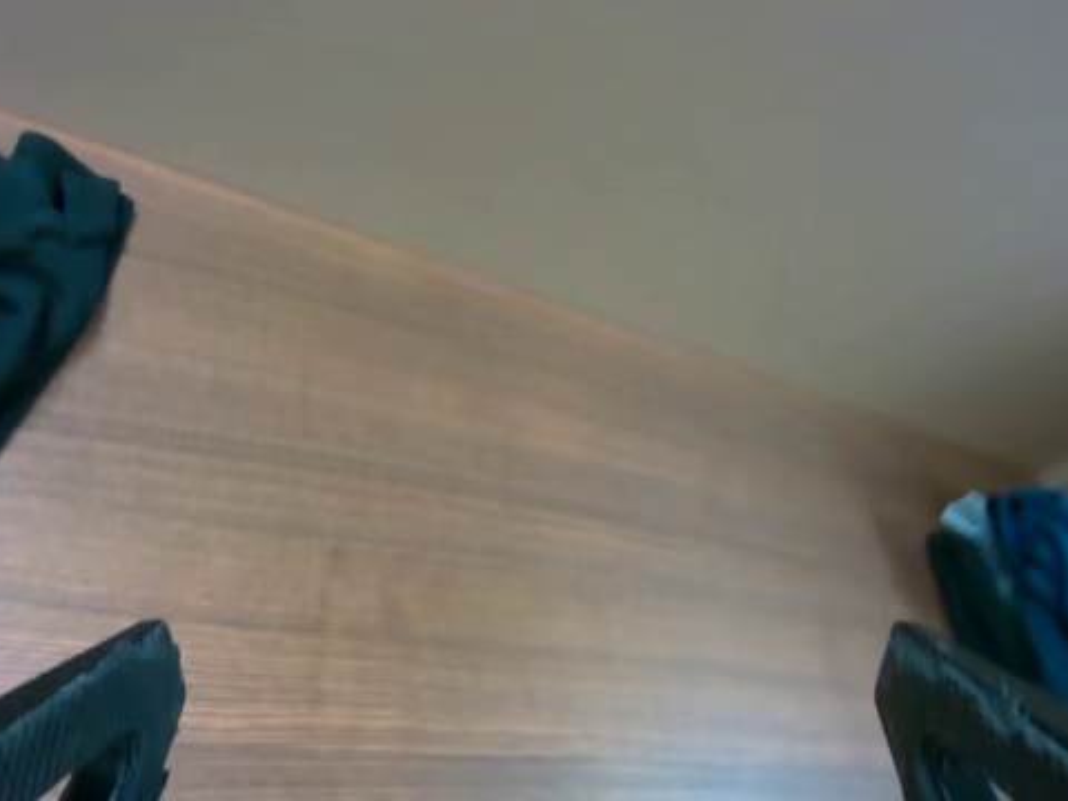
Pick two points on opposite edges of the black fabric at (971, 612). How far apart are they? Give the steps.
True span ≈ 4.9 cm
Edges: (950, 622), (1003, 598)
Apparent span = √((1003 - 950)² + (622 - 598)²) = 58 px
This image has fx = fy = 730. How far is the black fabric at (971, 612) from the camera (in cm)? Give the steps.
Distance from the camera = focal length · true span / apparent span = 730 · 4.9 / 58 = 61.7 cm
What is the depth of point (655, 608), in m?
0.466
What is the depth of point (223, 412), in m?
0.399
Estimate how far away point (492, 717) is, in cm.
36.3
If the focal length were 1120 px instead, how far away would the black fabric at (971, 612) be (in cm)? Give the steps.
Distance from the camera = focal length · true span / apparent span = 1120 · 4.9 / 58 = 94.6 cm
